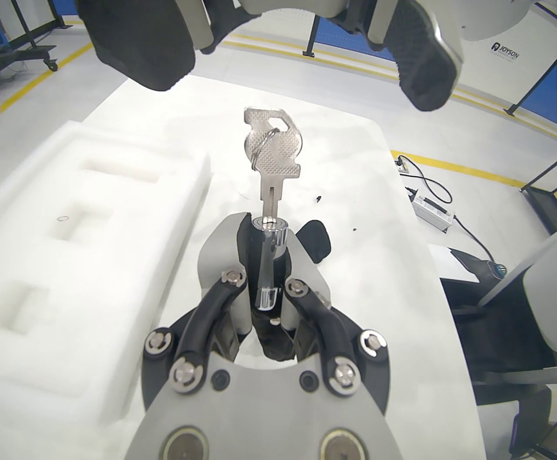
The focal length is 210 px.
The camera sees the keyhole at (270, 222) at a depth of 112 millimetres.
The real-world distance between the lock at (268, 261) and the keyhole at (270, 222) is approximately 21 millimetres.
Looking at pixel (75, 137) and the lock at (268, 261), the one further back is pixel (75, 137).
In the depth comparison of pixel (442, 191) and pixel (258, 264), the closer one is pixel (258, 264).
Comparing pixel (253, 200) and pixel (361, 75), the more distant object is pixel (361, 75).
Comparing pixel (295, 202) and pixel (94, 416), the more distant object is pixel (295, 202).
